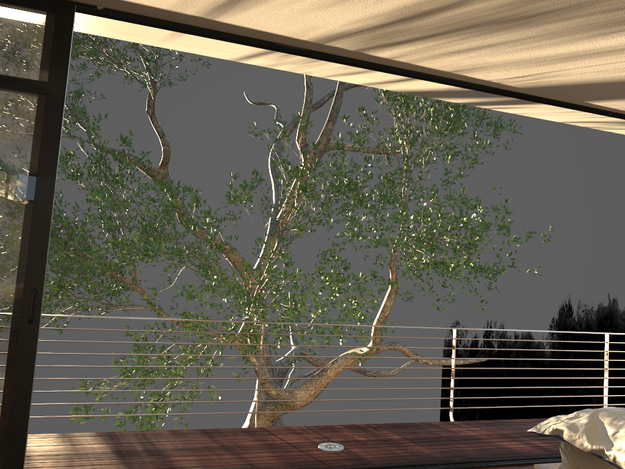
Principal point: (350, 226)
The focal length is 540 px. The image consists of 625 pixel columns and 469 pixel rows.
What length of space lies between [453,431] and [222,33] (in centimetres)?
329

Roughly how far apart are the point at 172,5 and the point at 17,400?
2.08m

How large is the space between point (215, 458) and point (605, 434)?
219 cm

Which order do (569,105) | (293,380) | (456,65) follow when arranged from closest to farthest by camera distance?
1. (456,65)
2. (569,105)
3. (293,380)

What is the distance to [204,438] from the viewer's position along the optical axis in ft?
11.9

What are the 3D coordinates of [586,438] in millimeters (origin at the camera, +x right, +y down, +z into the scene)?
(1084, 970, 2473)

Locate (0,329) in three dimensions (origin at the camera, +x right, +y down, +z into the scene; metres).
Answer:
(-1.70, 0.50, 2.62)

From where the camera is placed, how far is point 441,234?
763 cm

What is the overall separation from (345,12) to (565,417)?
87.4 inches

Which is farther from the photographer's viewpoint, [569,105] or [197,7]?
[569,105]

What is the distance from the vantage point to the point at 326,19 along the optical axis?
8.65 ft

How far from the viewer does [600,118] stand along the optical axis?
4295 mm

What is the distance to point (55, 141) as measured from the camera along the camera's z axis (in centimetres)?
275

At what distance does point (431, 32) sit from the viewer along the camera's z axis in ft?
8.64

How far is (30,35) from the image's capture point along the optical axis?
2750 millimetres

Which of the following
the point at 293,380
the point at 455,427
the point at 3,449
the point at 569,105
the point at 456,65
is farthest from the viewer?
the point at 293,380

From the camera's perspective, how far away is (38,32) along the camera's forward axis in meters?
2.76

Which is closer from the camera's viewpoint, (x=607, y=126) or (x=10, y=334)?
(x=10, y=334)

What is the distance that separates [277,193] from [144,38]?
976cm

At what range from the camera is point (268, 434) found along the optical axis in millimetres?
3814

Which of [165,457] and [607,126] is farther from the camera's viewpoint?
[607,126]

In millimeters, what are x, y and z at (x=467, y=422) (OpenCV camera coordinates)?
(978, 1631, 4493)

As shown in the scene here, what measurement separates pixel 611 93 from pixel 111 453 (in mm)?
3807
